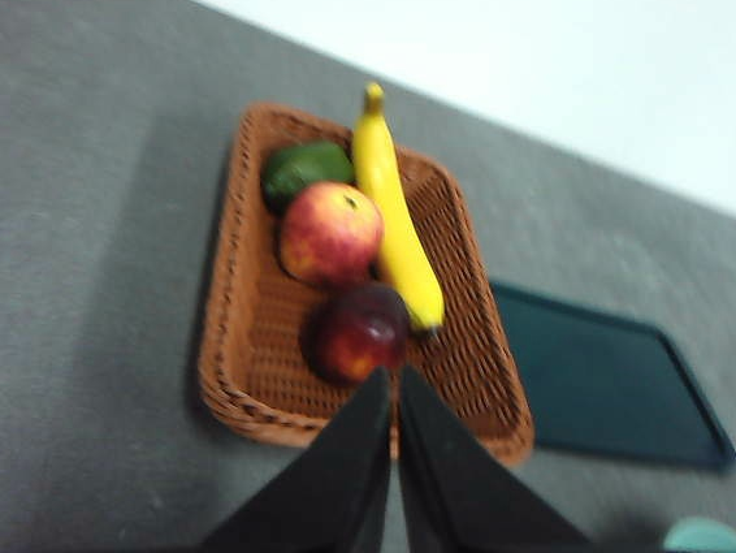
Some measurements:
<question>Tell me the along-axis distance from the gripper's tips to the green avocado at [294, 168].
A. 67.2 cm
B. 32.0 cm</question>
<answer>B</answer>
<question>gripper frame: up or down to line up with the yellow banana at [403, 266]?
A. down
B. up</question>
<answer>A</answer>
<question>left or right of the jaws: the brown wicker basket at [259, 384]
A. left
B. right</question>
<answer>A</answer>
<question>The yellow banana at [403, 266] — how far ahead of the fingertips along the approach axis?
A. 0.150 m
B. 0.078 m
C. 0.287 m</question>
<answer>C</answer>
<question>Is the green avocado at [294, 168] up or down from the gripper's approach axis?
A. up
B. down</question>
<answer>B</answer>
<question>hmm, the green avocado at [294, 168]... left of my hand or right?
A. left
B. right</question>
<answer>A</answer>
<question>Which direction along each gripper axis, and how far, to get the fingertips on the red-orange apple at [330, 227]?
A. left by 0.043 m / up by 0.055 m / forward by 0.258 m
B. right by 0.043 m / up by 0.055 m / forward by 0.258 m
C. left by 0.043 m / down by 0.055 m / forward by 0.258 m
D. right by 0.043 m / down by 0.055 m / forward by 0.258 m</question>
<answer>C</answer>
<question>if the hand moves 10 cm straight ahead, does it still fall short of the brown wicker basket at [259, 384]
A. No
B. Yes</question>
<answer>B</answer>
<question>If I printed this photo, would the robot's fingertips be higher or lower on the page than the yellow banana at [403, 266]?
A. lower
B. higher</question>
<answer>A</answer>
